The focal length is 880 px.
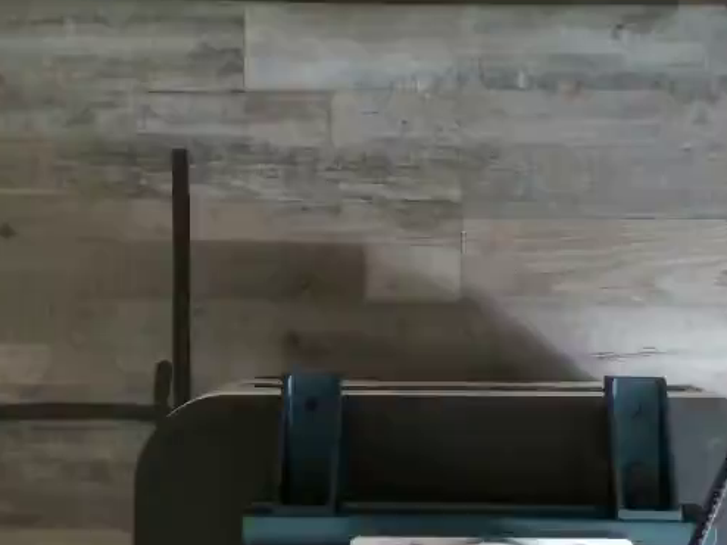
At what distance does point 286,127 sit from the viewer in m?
1.002

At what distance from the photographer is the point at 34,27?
3.344 ft

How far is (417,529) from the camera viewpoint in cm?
52.5

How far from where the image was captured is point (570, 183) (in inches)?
38.51

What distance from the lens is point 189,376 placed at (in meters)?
1.018

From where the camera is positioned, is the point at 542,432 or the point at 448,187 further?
the point at 448,187

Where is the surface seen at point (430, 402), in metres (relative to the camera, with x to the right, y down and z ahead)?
(0.048, 0.094, 0.637)

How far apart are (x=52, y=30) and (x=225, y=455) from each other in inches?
23.65

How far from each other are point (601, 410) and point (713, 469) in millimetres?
95

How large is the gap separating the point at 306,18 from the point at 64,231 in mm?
364

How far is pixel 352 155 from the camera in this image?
39.25 inches

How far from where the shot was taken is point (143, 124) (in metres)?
1.014

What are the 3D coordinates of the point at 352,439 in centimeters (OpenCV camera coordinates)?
(-0.8, 12.0, 64.0)

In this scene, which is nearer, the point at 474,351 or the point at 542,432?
the point at 542,432

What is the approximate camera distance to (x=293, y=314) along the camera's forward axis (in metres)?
1.007

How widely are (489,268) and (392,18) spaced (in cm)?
30.1
